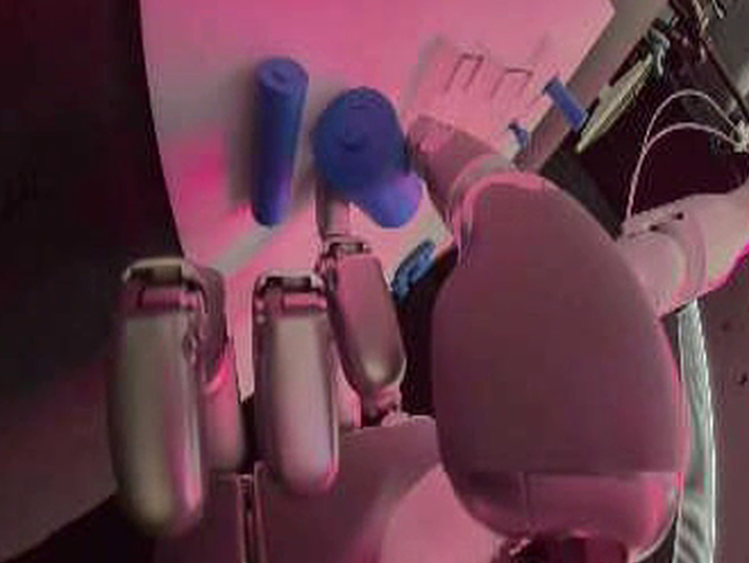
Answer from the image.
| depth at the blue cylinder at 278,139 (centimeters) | 8 |
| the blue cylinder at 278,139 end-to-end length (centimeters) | 5 |
